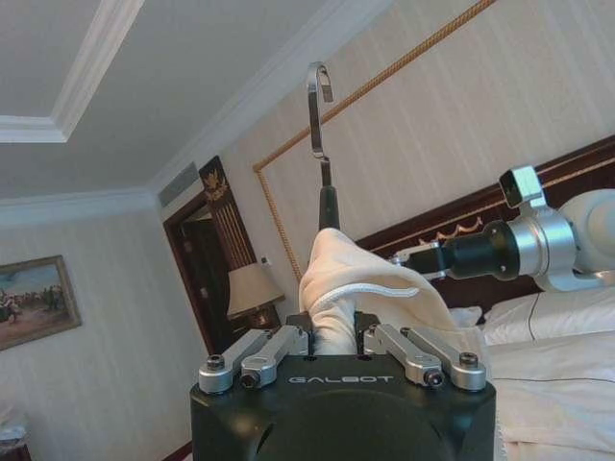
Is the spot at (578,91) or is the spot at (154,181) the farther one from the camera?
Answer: The spot at (154,181).
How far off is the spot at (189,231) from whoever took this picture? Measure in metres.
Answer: 3.85 m.
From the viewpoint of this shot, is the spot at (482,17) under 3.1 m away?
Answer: Yes.
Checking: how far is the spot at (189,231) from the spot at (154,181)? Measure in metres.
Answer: 0.60 m.
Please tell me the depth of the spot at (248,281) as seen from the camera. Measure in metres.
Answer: 2.63 m.
